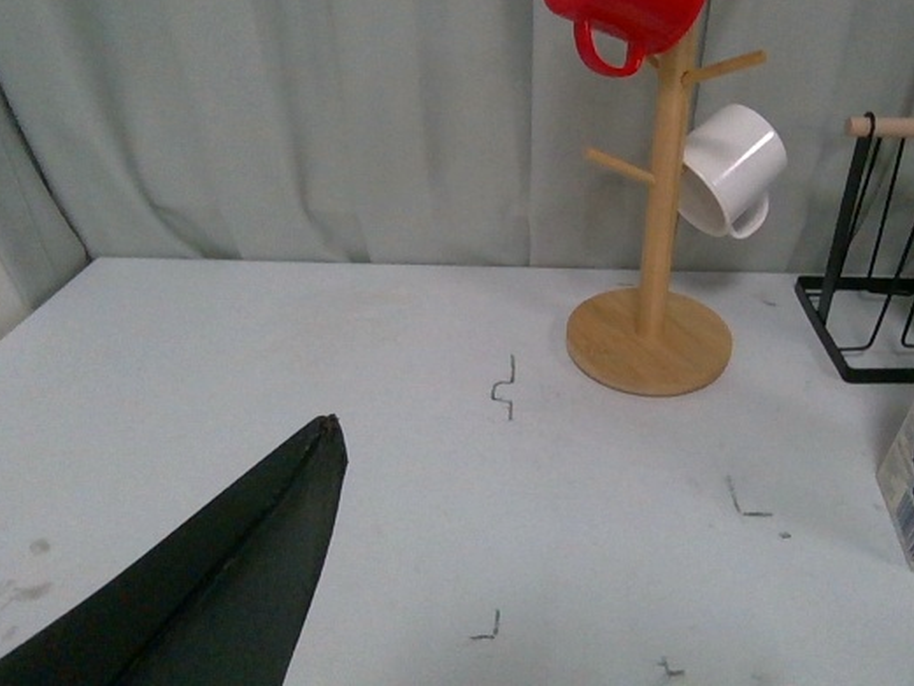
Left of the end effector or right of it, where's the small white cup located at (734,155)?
Right!

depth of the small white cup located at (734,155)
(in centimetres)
46.5 centimetres from the camera.

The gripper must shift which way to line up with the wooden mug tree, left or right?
For the wooden mug tree, it's right.

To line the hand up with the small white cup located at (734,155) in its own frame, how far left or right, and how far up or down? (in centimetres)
It's 11.3 centimetres right and 9.4 centimetres down in the gripper's frame.

